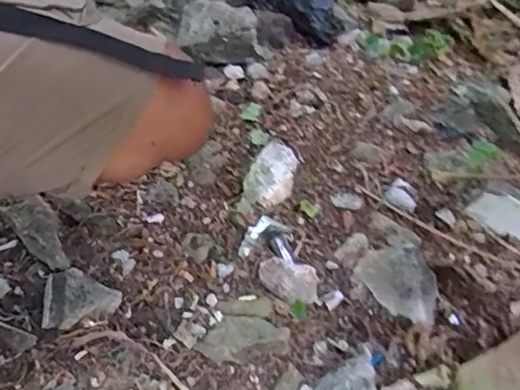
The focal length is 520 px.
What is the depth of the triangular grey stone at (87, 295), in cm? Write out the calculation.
Edges: (43, 299), (122, 299)
Real size ≈ 9.4 cm
Size in pixels = 122 - 43 = 79 px
Depth = focal length · real size / size in pixels = 520 · 9.4 / 79 = 61.9 cm
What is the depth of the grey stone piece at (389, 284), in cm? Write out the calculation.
Edges: (352, 279), (436, 279)
Real size ≈ 10.3 cm
Size in pixels = 436 - 352 = 84 px
Depth = focal length · real size / size in pixels = 520 · 10.3 / 84 = 63.8 cm
